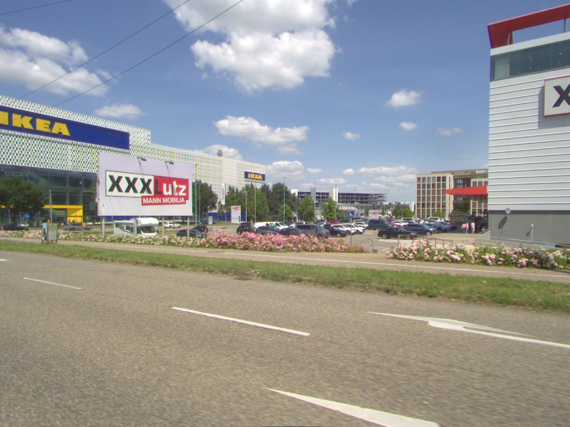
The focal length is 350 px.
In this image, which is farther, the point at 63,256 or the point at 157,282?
the point at 63,256

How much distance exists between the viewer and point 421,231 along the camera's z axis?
48.7 meters

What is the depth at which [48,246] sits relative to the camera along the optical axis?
687 inches

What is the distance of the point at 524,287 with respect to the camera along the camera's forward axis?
704 centimetres

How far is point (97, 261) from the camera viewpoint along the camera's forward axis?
13.2 m

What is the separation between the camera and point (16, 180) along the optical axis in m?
80.8

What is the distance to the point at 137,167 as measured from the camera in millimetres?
26435

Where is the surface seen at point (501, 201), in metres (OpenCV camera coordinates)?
(29.47, -1.58, 47.09)

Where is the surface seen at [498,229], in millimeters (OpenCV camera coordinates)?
(29347, 2169, 47418)

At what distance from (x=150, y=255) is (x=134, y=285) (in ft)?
17.3

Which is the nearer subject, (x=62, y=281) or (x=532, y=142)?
(x=62, y=281)

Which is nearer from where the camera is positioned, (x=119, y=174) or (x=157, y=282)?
(x=157, y=282)

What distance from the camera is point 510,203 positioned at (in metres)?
46.5

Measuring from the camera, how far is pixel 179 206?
29624 millimetres

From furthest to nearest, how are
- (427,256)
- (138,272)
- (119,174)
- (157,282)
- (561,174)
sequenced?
(561,174) → (119,174) → (427,256) → (138,272) → (157,282)

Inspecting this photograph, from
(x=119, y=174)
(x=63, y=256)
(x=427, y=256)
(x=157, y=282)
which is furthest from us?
(x=119, y=174)

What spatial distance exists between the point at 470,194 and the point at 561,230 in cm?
1134

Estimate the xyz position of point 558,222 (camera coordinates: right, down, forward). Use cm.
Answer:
(3468, 109, 4374)

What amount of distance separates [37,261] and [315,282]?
36.5ft

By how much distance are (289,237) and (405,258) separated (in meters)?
8.44

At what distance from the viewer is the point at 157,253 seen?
45.6 feet

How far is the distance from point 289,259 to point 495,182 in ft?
150

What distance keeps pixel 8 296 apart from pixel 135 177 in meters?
20.4
